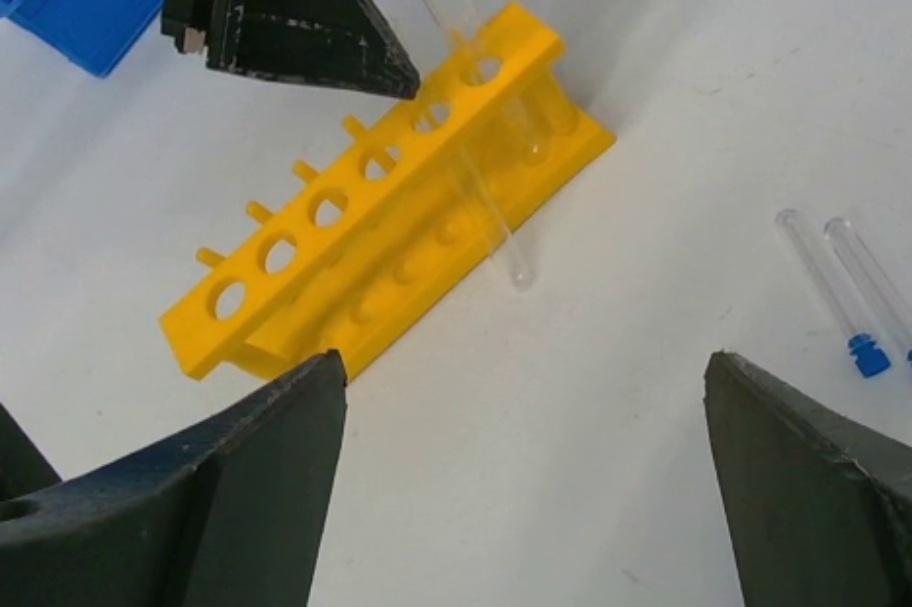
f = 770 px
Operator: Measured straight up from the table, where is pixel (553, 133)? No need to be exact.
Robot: 2 cm.
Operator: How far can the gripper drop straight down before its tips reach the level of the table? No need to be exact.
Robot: 22 cm.
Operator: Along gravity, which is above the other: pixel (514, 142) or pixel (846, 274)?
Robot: Pixel (514, 142).
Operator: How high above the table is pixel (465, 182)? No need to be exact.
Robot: 3 cm.
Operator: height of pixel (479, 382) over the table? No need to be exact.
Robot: 0 cm.
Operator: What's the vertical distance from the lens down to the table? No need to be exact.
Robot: 35 cm.
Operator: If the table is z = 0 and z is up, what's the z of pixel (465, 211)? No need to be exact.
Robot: 2 cm.
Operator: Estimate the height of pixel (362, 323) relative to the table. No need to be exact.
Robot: 2 cm.
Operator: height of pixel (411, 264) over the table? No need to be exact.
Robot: 2 cm.
